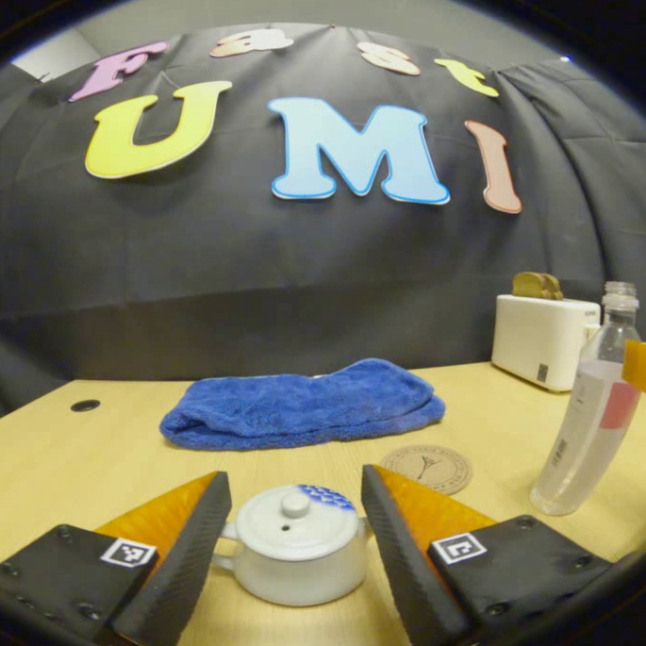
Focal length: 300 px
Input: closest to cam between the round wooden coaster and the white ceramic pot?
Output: Of the round wooden coaster and the white ceramic pot, the one in front from the camera's view is the white ceramic pot.
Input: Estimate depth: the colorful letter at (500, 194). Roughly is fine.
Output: Looking through the camera, the colorful letter at (500, 194) is about 53 cm away.
